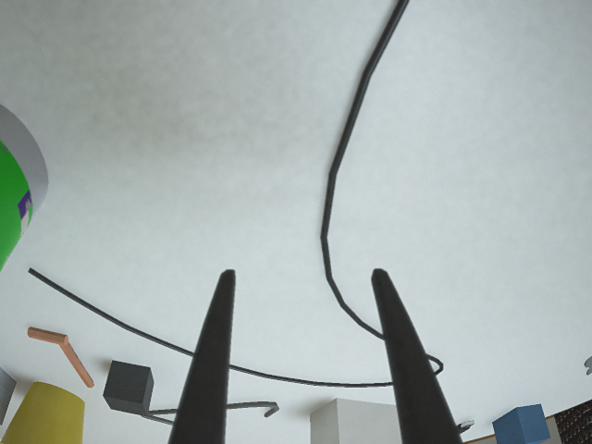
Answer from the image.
Depth difference? the block at (129,388) vs. point (260,130).
Options: 0.103 m | 0.314 m | 0.180 m | 0.059 m
0.103 m
From where the camera sits, does point (18,58) lie nearer than the cup at (47,417)?
Options: No | Yes
Yes
Which of the hex key at (66,348) and point (136,76) is at the front, depth-wise?
Options: point (136,76) | the hex key at (66,348)
point (136,76)
Compute the depth of point (277,149) in camera coordinates.
Options: 0.070 m | 0.131 m
0.131 m
